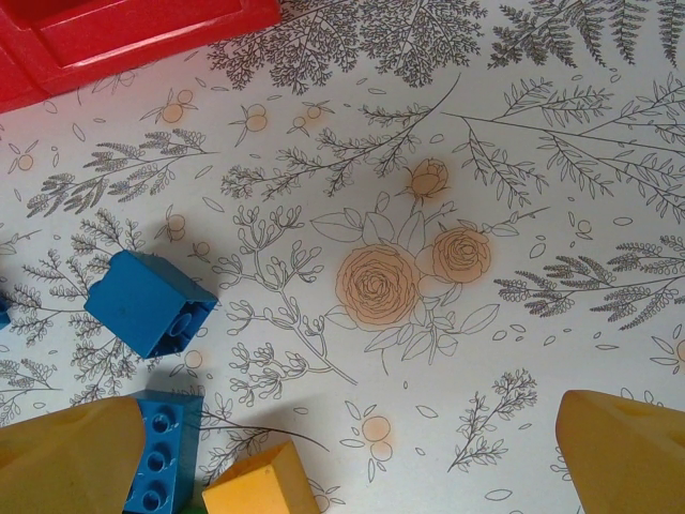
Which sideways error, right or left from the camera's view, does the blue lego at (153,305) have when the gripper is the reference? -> Left
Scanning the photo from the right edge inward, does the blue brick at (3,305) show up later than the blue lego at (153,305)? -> Yes
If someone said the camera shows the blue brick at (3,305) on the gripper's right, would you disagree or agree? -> Disagree
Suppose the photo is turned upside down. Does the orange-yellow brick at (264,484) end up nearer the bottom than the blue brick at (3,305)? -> No
